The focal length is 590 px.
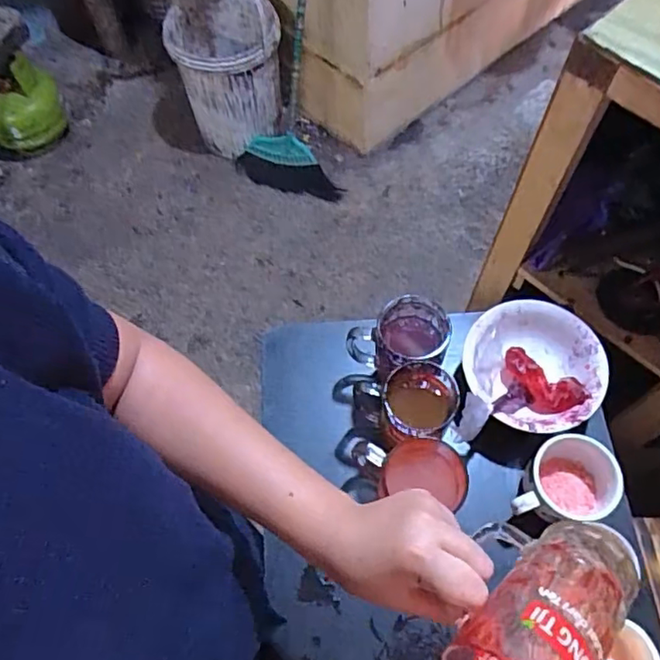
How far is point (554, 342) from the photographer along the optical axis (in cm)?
68.1

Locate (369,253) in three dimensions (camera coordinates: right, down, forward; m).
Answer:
(0.108, -0.205, 1.586)

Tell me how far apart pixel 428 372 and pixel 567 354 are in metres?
0.199

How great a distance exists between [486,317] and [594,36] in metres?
0.297

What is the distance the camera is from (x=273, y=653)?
0.583 metres

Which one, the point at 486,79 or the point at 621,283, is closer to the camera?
the point at 621,283

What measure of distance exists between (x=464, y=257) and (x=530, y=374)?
93.1cm

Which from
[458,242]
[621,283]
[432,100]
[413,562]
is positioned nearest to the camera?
[413,562]

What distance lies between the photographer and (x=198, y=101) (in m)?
1.539

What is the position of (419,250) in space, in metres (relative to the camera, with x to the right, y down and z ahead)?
(0.241, -0.213, 1.576)

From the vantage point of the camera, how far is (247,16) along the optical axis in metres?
1.495

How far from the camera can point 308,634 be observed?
58.1 centimetres

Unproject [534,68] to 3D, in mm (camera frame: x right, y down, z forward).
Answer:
(651, -831, 1866)

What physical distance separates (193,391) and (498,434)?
37.0cm

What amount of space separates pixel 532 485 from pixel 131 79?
171.3cm

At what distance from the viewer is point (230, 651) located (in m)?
0.394

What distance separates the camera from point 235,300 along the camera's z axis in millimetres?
1534

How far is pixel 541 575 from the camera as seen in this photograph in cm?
35.5

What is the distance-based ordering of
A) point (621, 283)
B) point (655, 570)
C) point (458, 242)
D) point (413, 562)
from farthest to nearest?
point (458, 242) > point (621, 283) > point (655, 570) > point (413, 562)

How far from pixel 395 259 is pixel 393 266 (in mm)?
21

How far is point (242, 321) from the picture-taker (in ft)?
5.025

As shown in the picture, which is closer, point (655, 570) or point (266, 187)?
point (655, 570)

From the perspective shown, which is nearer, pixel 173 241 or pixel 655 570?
pixel 655 570
